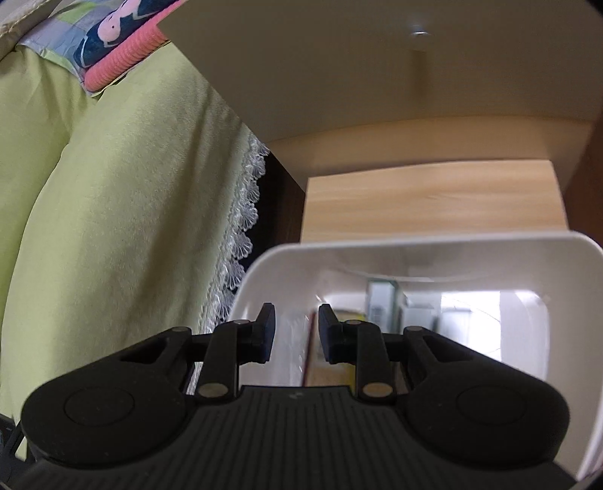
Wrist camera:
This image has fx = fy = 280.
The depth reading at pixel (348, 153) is 11.5 in.
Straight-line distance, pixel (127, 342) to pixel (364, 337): 12.1 in.
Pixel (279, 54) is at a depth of 7.5 in.
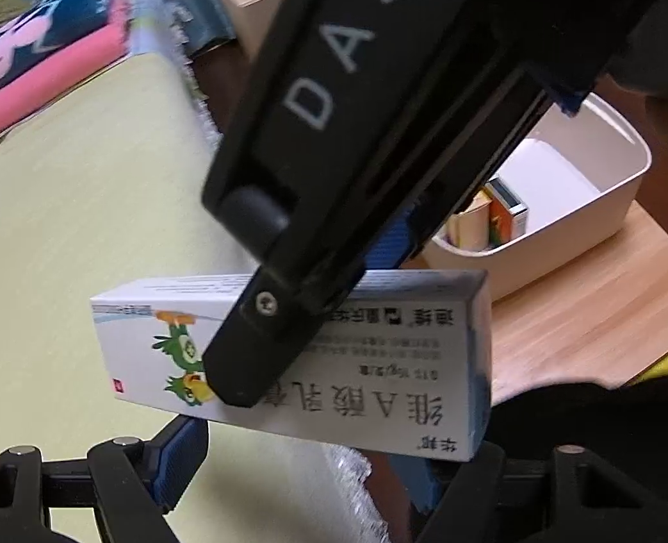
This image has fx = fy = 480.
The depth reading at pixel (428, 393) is 3.6 in.
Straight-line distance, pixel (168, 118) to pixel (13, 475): 23.1 in.
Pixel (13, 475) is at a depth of 3.0 in.
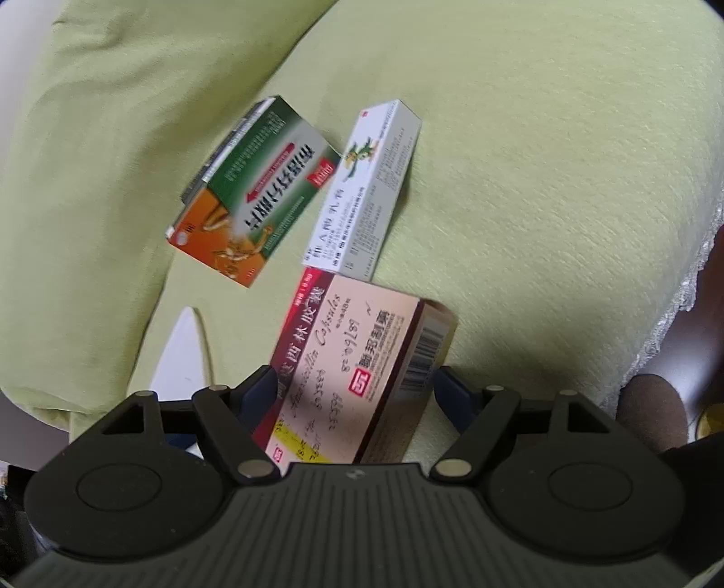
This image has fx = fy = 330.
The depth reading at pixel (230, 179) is 9.4 in.
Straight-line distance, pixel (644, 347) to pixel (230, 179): 11.1 in.
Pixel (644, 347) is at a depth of 4.1 in.
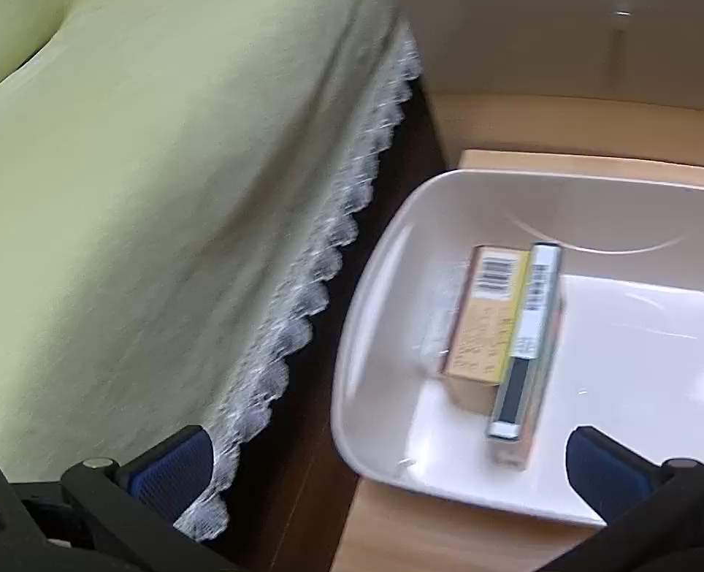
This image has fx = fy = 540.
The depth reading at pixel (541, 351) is 13.5 in.
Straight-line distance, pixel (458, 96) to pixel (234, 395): 14.7 in.
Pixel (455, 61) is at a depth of 19.3 in.
